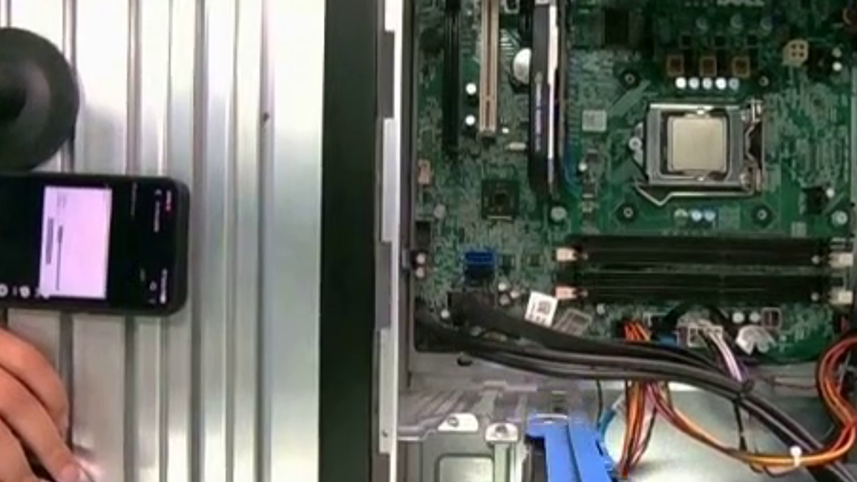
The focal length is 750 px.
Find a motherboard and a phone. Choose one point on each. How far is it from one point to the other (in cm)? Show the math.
Motherboard: pixel (636, 103), depth ≈ 41.7 cm
Phone: pixel (40, 240), depth ≈ 42.7 cm
Gap in the image plane ≈ 34.9 cm
Depth gap = 42.7 − 41.7 = 1.0 cm
Straight-line distance = √(gap in the image plane² + depth gap²) = √(34.9² + 1.0²) = 34.9 cm
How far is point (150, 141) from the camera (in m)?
0.44
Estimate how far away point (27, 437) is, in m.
0.41
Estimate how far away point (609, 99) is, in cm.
41.7
